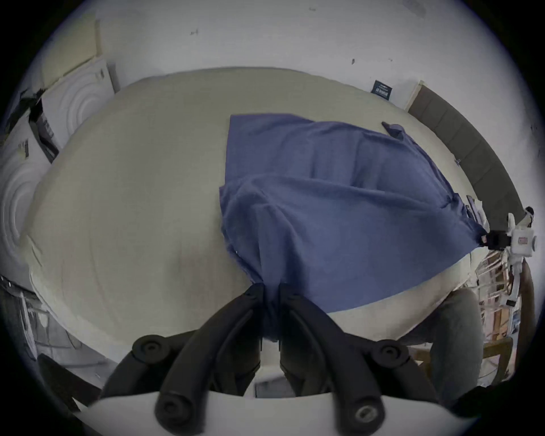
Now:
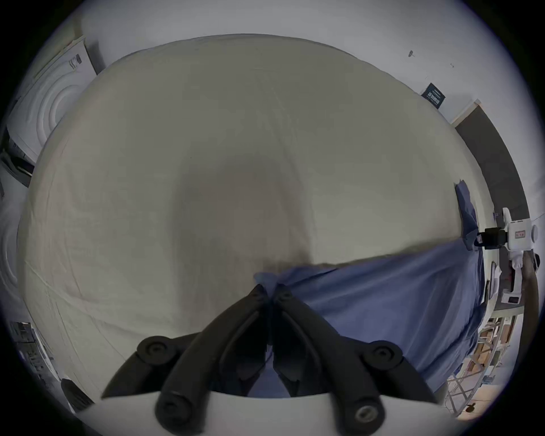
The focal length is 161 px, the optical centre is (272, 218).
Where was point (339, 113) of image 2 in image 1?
[292, 94]
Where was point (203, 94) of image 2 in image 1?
[223, 90]
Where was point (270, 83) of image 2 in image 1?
[256, 87]
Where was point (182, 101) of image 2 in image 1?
[213, 92]
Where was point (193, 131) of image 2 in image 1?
[224, 99]
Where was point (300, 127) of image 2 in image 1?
[272, 98]
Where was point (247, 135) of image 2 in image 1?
[249, 99]
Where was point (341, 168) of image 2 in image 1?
[291, 106]
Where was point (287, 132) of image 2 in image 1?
[266, 99]
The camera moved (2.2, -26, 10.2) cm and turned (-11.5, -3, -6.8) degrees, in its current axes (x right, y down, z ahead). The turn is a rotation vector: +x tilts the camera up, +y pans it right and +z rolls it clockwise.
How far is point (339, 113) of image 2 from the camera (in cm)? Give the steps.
In image 1: (292, 94)
Lens distortion: too large to triangulate
Estimated depth: about 18.8 cm
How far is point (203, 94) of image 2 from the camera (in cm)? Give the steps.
In image 1: (223, 90)
Lens distortion: too large to triangulate
Estimated depth: about 16.7 cm
